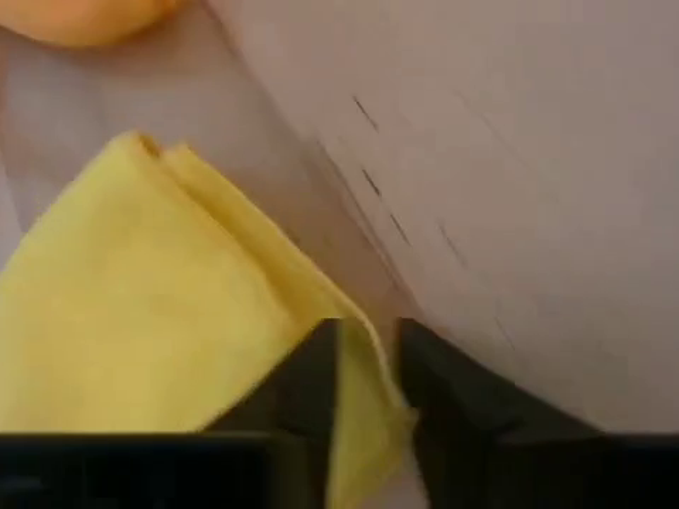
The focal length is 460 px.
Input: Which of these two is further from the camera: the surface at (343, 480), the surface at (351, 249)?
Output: surface at (351, 249)
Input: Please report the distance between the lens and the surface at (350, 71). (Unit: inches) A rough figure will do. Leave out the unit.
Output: 6
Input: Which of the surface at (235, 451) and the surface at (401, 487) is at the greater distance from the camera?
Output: surface at (401, 487)
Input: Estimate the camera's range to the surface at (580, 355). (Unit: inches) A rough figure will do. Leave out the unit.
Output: 4
